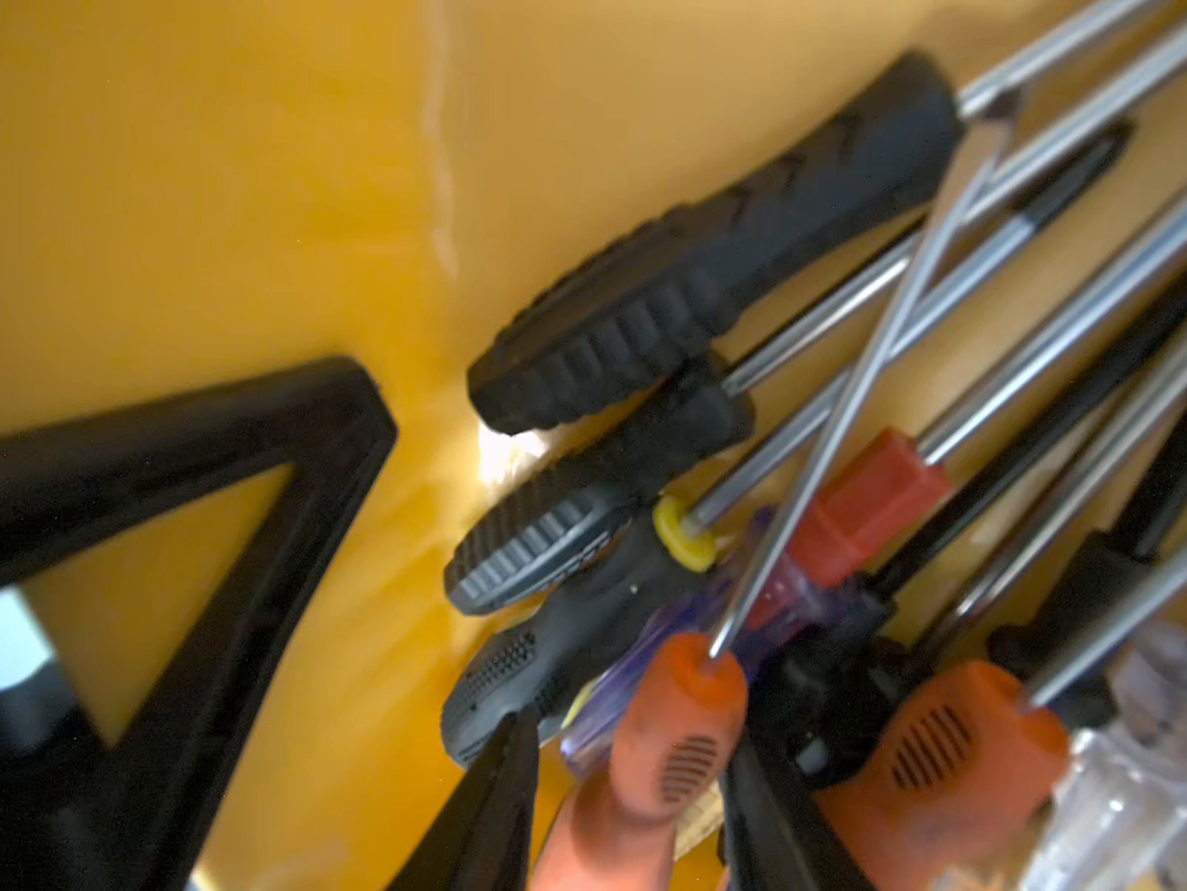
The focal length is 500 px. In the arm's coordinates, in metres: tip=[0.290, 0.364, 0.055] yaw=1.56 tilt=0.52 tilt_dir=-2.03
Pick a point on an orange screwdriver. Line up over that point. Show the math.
Orange screwdriver: at (671, 741)
Going straight down, the gripper lands at: (636, 736)
Gap right in the image ≈ 0.012 m
Gap up in the image ≈ 0.012 m
Image right, in the arm's axes = (cos(yaw), sin(yaw)) = (cos(1.56), sin(1.56)) = (0.011, 1.000)
Image up, in the arm's axes = (-sin(yaw), cos(yaw)) = (-1.000, 0.011)
Move = gap right × image right + gap up × image up = 0.012 × (0.011, 1.000) + 0.012 × (-1.000, 0.011) = (-0.012, 0.012) m
Target = tip + move = (0.290, 0.364) + (-0.012, 0.012) = (0.278, 0.376) m
Length of the move = √((-0.012)² + 0.012²) = 0.017 m
Already lined up (within 0.02 m)? 0.017 < 0.02, so yes
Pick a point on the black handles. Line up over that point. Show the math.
Black handles: at (710, 255)
Going straight down, the gripper lands at: (636, 736)
Gap right in the image ≈ 0.013 m
Gap up in the image ≈ 0.080 m
Image right, in the arm's axes = (cos(yaw), sin(yaw)) = (cos(1.56), sin(1.56)) = (0.011, 1.000)
Image up, in the arm's axes = (-sin(yaw), cos(yaw)) = (-1.000, 0.011)
Move = gap right × image right + gap up × image up = 0.013 × (0.011, 1.000) + 0.080 × (-1.000, 0.011) = (-0.080, 0.014) m
Target = tip + move = (0.290, 0.364) + (-0.080, 0.014) = (0.210, 0.378) m
Length of the move = √((-0.080)² + 0.014²) = 0.081 m
Already lined up (within 0.02 m)? 0.081 ≥ 0.02, so no
